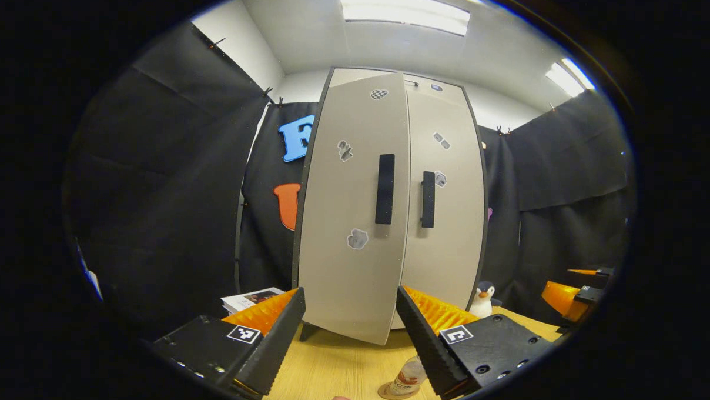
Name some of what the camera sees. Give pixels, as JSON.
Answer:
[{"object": "light wooden worktop", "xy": [341, 363]}, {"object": "coaster", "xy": [385, 392]}]

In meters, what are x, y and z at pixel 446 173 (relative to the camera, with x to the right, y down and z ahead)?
(0.223, -0.074, 0.417)

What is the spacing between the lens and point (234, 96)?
71.2 cm

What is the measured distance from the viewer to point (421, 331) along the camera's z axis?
0.078m

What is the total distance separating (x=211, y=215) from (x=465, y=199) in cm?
99.9

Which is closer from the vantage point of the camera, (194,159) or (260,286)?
(194,159)

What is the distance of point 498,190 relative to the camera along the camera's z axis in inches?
35.49

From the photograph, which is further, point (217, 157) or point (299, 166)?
point (299, 166)

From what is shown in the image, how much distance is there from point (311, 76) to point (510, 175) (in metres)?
2.480

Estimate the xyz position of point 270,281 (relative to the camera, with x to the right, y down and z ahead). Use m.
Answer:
(-0.465, 0.506, 0.870)

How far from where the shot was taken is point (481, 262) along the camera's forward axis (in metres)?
0.391

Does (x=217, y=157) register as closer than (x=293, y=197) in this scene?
Yes

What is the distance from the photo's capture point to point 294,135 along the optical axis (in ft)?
3.494

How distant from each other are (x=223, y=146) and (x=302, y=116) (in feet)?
1.887

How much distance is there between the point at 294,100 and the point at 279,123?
107.1 cm

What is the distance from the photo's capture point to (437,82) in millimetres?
492

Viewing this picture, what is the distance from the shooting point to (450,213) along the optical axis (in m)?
0.404

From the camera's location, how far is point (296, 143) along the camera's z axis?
1.052 m
